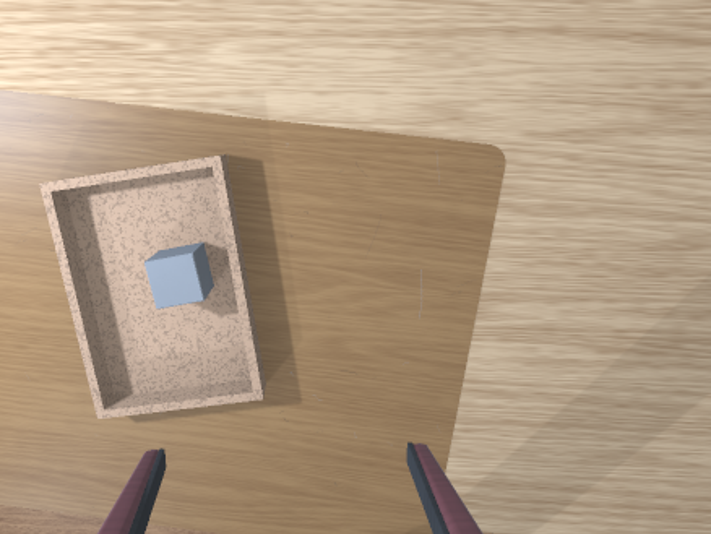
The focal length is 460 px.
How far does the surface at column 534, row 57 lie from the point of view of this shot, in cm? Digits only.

37

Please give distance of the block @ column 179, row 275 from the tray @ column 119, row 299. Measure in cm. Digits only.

8

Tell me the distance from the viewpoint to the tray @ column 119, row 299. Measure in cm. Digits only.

39

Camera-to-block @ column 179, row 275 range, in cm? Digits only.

35

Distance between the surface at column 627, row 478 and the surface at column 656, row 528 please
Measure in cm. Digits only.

6

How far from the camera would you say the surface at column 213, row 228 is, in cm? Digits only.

38

